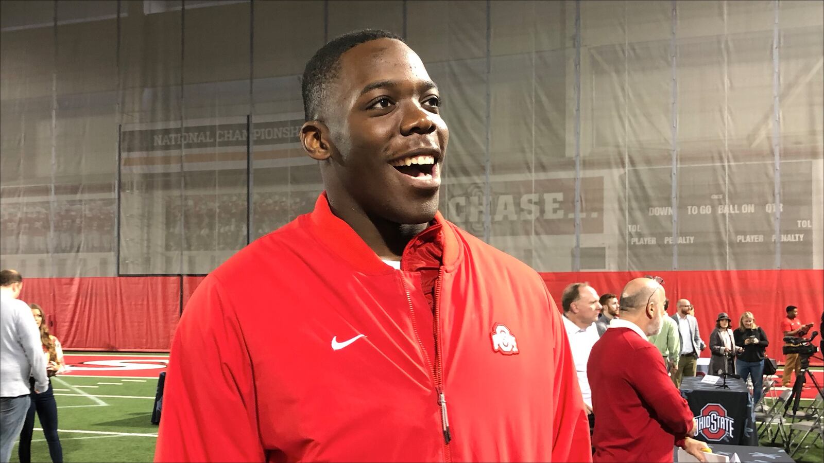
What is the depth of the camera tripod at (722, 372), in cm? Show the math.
Edges: (730, 353), (720, 387)
True size ≈ 33.1 cm
Size in the image = sqrt((730 - 720)^2 + (387 - 353)^2) = 35 px
Focal length ≈ 750 px
Distance = focal length * true size / size in the image = 750 * 33.1 / 35 = 709.3 cm
